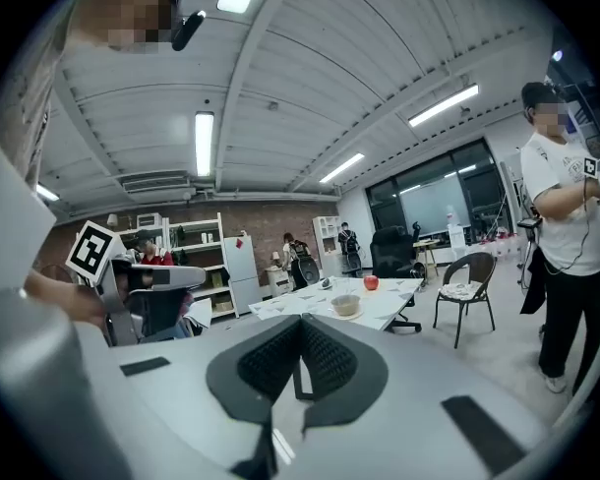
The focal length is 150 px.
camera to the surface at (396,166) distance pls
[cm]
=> 330.5 centimetres
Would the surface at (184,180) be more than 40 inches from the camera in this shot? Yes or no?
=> yes
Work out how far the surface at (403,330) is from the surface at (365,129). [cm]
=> 285.6 centimetres
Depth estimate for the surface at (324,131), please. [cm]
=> 223.0 centimetres
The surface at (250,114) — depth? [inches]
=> 64.3 inches
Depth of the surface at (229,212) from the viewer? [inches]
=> 131.1 inches
